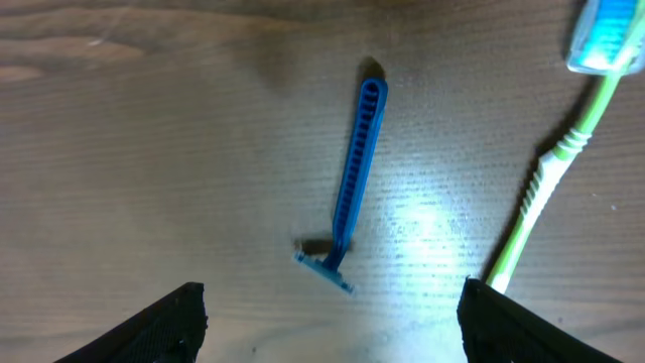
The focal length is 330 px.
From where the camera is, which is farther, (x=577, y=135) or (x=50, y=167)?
(x=50, y=167)

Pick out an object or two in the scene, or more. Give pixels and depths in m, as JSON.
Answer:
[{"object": "toothbrush", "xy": [545, 187], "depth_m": 0.154}, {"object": "razor", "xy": [355, 172], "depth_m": 0.163}]

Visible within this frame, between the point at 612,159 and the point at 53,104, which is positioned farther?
the point at 53,104

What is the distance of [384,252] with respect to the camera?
0.191 meters

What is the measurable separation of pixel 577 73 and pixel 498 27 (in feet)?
0.132

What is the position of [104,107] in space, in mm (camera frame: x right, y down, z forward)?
(-117, -40, 172)

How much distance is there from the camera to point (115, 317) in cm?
24.7

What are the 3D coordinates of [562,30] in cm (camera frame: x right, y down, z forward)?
(9.7, -6.2, 13.3)

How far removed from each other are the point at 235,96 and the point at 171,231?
0.324 ft

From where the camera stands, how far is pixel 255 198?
185 mm

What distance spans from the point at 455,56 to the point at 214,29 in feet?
0.356

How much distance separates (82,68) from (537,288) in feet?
0.906

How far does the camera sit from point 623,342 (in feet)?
0.651

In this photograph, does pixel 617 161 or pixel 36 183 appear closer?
pixel 617 161

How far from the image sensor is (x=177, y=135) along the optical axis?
0.174 m

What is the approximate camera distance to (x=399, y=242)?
0.186 metres

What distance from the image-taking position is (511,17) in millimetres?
133

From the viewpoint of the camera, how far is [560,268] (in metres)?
0.181
